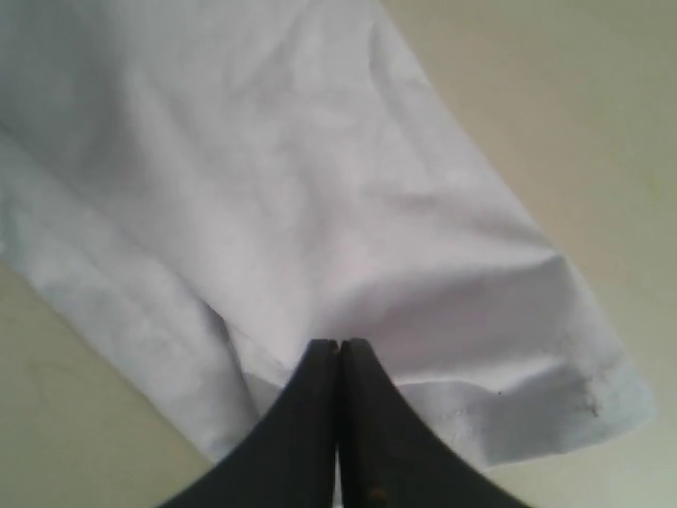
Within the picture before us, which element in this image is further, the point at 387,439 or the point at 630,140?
the point at 630,140

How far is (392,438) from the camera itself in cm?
7.7

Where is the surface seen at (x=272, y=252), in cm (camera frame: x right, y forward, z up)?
(-2.5, 20.2, -0.7)

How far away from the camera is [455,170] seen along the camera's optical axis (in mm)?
205

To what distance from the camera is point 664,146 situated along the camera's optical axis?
0.22m

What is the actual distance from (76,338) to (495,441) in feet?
0.55

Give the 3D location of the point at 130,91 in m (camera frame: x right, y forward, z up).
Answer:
(-0.074, 0.189, 0.052)

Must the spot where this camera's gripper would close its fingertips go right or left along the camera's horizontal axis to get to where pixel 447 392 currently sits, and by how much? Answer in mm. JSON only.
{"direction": "right", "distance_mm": 45}

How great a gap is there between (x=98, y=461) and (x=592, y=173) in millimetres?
227

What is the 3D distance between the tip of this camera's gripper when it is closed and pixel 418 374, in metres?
0.10

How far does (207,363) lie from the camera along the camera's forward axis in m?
0.20

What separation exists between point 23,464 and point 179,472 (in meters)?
0.06

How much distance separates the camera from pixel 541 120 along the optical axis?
0.706ft

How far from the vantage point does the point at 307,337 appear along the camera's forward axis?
0.674ft

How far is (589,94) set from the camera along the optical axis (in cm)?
21.8

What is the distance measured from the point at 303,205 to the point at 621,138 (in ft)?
0.45

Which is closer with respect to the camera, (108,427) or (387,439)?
(387,439)

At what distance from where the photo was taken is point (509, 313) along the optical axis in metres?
0.21

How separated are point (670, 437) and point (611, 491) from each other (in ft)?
0.11

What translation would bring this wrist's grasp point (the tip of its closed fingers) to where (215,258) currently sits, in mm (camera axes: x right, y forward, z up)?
(-45, 76, 23)

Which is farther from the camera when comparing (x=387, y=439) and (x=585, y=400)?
(x=585, y=400)

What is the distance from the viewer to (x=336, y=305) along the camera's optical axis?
0.677ft

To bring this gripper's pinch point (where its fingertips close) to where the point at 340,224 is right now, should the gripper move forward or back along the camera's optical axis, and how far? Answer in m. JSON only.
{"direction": "forward", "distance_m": 0.084}

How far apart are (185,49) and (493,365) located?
17.0 centimetres

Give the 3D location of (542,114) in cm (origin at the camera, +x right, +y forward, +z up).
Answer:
(8.4, 21.5, 4.9)
